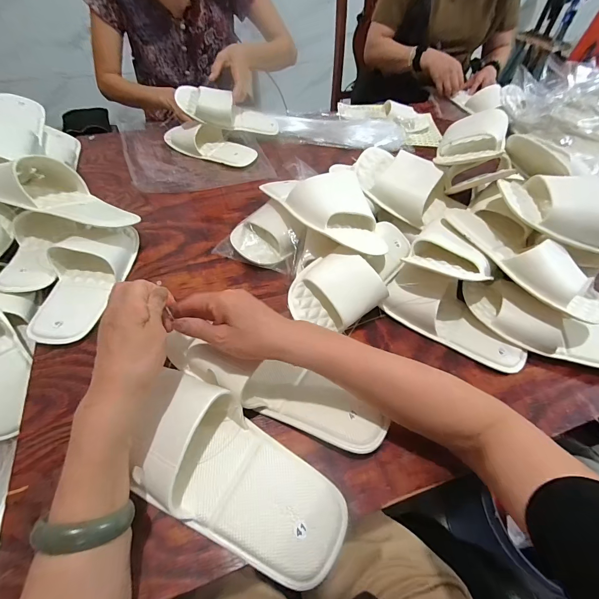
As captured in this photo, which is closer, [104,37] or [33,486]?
[33,486]

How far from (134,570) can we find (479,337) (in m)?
0.457

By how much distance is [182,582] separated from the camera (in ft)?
0.919

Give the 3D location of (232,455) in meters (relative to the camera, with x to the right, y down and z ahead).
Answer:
(-0.068, 0.158, 0.330)

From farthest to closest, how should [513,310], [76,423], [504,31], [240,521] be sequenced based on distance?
[504,31] > [513,310] > [240,521] > [76,423]

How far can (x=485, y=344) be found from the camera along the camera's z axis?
43.5cm

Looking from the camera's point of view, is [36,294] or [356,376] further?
[36,294]

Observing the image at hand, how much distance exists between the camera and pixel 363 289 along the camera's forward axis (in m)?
0.415

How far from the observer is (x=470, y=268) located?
16.84 inches

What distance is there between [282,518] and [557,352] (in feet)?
1.306

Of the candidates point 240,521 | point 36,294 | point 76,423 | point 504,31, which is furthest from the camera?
point 504,31

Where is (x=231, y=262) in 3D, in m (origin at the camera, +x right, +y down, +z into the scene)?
(-0.111, -0.060, 0.529)

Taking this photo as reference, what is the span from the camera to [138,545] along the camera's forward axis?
294 millimetres

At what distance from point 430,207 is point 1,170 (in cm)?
65.3

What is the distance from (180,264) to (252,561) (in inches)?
15.94

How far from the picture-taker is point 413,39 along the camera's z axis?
107.7 cm

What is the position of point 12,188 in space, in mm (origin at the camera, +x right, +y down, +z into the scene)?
(-416, -161, 472)

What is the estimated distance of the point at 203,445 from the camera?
1.104ft

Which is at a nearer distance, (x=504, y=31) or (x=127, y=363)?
(x=127, y=363)

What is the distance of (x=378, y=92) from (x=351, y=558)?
1583 mm

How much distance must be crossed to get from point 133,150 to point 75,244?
375 mm

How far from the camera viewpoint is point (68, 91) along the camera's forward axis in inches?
68.55

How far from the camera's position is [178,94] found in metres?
0.700
